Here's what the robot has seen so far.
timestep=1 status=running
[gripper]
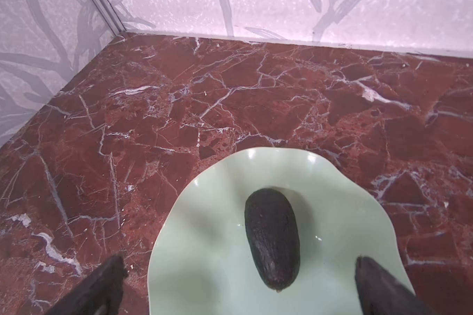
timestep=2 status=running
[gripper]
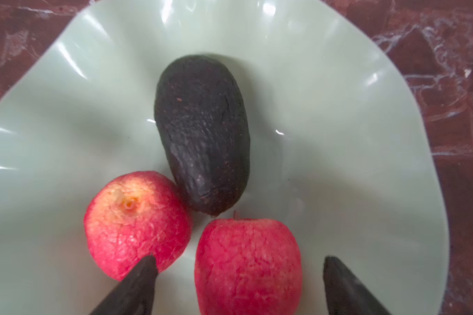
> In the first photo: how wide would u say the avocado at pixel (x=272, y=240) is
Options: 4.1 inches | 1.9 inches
1.9 inches
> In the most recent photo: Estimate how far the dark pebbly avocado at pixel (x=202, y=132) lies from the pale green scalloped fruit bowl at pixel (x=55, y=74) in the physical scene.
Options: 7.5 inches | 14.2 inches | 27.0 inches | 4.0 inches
4.0 inches
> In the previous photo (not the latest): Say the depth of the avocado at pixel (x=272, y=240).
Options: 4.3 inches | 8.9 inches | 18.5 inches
8.9 inches
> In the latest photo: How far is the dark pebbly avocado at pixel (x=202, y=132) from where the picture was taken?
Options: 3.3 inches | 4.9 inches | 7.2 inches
4.9 inches
